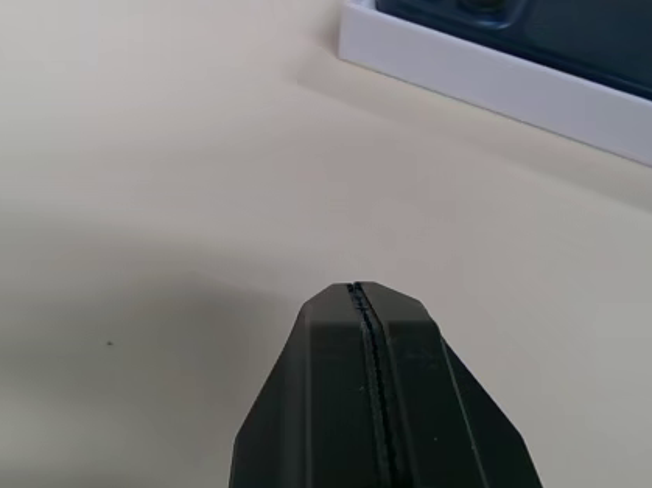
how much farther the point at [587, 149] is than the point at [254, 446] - 11.2 cm.
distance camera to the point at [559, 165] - 17.7 cm.
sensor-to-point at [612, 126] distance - 17.5 cm.
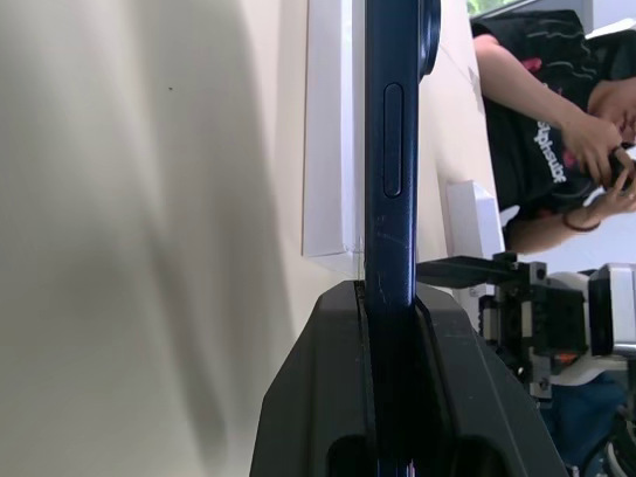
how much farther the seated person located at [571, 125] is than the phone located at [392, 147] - 79.0 cm.
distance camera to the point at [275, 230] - 18.3 cm.
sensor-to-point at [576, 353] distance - 22.5 cm.
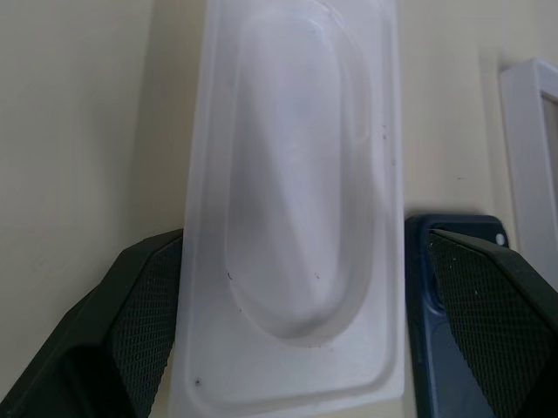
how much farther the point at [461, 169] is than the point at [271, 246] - 7.5 cm.
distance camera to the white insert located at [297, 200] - 12.1 cm.
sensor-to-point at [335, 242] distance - 12.6 cm.
